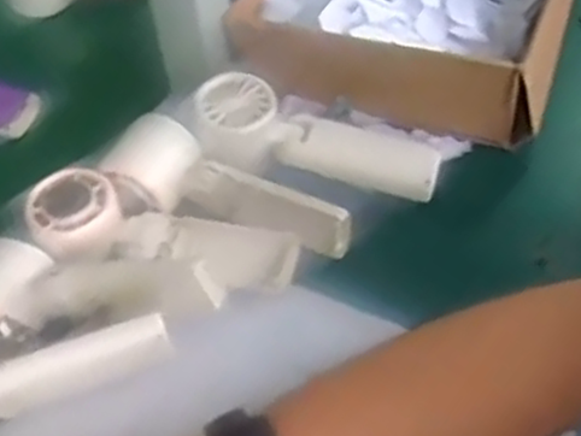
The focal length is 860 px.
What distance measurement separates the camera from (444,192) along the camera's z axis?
557 millimetres

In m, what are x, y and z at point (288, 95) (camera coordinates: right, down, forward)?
(-0.001, -0.088, 0.619)

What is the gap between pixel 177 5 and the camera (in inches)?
22.34

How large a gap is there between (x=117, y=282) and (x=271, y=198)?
0.108 meters

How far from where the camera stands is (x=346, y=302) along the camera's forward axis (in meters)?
0.542

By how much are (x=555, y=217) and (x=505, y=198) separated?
0.118ft

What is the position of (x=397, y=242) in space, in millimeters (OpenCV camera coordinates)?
(66, 15, 538)

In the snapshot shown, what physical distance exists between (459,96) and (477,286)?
0.126 metres

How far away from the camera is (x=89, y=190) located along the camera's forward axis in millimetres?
526

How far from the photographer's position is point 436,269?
0.537m

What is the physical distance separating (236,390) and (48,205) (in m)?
0.158

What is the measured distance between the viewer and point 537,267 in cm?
53.7

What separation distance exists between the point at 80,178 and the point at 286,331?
15.7 centimetres

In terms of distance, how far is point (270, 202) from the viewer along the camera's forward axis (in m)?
0.533

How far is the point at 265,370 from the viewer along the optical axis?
51.6 cm

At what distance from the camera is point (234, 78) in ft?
1.852

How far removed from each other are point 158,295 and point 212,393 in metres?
0.068

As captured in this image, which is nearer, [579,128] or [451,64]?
[451,64]

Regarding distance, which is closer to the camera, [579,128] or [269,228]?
[269,228]

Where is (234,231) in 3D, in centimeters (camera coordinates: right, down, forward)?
(-3.5, 0.8, 54.1)
